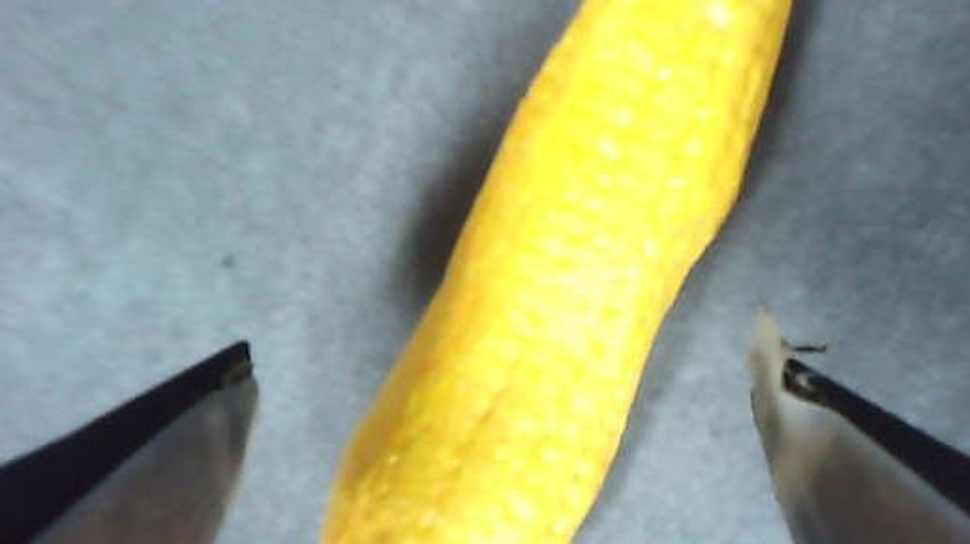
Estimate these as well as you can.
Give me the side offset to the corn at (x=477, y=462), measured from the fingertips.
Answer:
0.5 cm left
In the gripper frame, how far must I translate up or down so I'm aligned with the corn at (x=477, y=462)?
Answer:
0.7 cm down
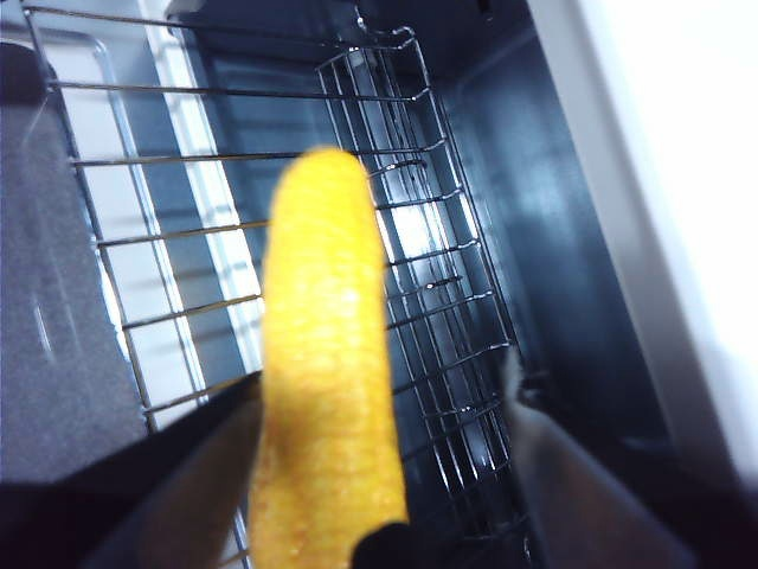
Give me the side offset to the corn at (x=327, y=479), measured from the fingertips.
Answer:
1.1 cm left
